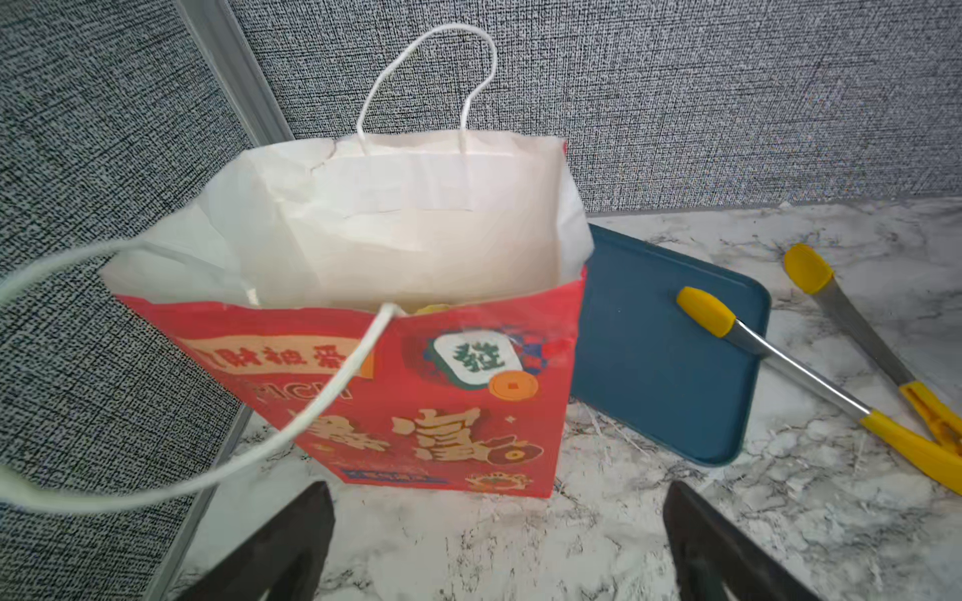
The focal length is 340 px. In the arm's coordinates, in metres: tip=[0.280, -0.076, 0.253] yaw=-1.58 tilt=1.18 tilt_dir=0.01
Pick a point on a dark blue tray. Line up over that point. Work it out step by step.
Dark blue tray: at (659, 374)
Spot straight below the gripper: (503, 573)
Error right in the image ≈ 0.178 m
Error up in the image ≈ 0.166 m
Image right, in the arm's axes = (cos(yaw), sin(yaw)) = (cos(-1.58), sin(-1.58)) = (-0.009, -1.000)
Image up, in the arm's axes = (-sin(yaw), cos(yaw)) = (1.000, -0.009)
Move = error right × image right + error up × image up = 0.178 × (-0.009, -1.000) + 0.166 × (1.000, -0.009) = (0.164, -0.179) m
Target = tip + move = (0.280, -0.076) + (0.164, -0.179) = (0.444, -0.255) m
Distance to move = √(0.164² + (-0.179)²) = 0.243 m
Lined up already (within 0.02 m)? 0.243 ≥ 0.02, so no
